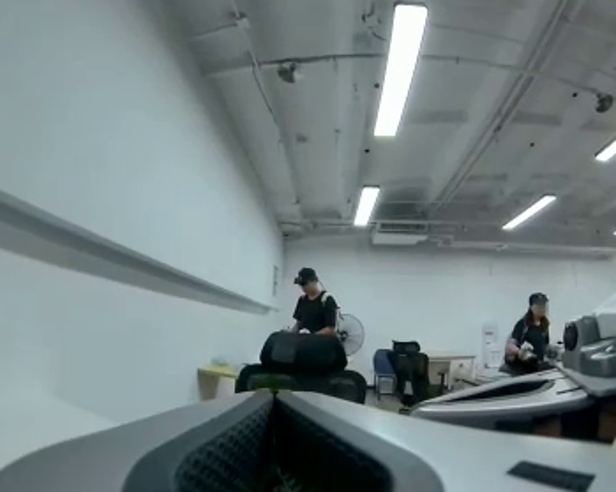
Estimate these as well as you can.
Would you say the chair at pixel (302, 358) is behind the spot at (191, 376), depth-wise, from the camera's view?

Nope.

